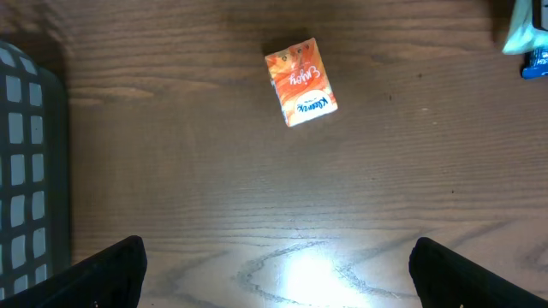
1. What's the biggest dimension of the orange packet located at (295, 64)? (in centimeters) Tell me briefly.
About 7.4 cm, I think.
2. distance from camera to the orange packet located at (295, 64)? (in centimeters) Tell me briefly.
Around 27.1 cm.
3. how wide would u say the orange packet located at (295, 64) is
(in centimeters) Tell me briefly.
I'd say 4.9 cm.
